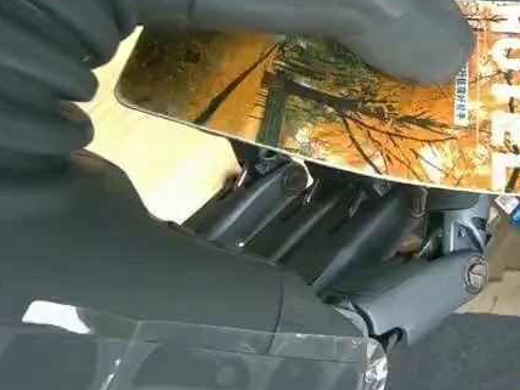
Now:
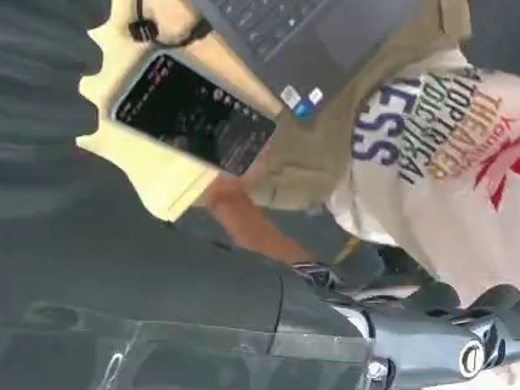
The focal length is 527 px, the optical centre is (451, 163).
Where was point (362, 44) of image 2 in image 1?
out of view
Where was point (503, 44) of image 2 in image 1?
out of view
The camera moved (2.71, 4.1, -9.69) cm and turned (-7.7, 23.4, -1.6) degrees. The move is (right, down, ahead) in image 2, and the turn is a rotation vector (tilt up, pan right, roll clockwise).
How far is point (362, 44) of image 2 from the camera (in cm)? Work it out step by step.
Same point in image 1: out of view, so can't triangulate
Estimated depth ≈ 62.4 cm
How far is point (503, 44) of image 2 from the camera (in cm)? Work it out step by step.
Same point in image 1: out of view, so can't triangulate
Estimated depth ≈ 222.6 cm
